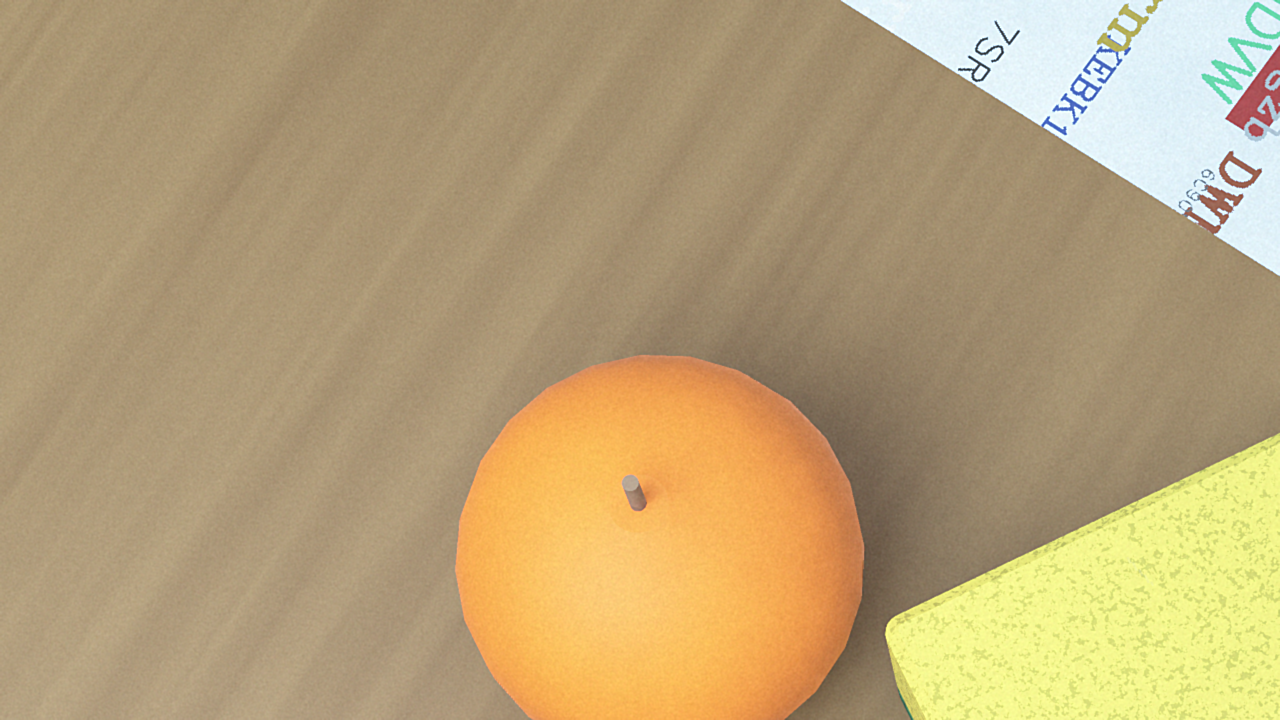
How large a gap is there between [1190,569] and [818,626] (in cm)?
5.6

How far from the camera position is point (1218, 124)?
2.216ft

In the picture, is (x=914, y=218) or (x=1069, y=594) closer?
(x=1069, y=594)

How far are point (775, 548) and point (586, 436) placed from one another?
3.3cm

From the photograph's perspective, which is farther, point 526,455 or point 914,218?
point 914,218

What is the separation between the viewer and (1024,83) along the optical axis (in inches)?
26.84

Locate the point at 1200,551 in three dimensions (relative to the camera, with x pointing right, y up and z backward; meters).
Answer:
(0.083, -0.028, -0.614)

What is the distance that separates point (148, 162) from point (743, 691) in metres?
0.153

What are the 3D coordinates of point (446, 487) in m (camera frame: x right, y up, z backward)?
(-0.031, -0.021, -0.671)

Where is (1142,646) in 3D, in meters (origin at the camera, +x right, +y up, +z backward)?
(0.074, -0.042, -0.610)

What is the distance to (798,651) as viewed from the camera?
24.13 inches

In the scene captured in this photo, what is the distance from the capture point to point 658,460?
0.608m

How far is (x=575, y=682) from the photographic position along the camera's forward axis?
0.610 meters

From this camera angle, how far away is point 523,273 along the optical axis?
681 millimetres

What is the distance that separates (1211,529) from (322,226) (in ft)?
0.534

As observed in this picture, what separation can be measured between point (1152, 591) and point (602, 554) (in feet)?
0.268

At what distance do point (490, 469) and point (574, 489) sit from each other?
0.019 meters

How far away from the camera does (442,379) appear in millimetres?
677

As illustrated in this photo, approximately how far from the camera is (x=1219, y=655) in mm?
608

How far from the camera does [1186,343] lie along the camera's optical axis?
0.664 meters
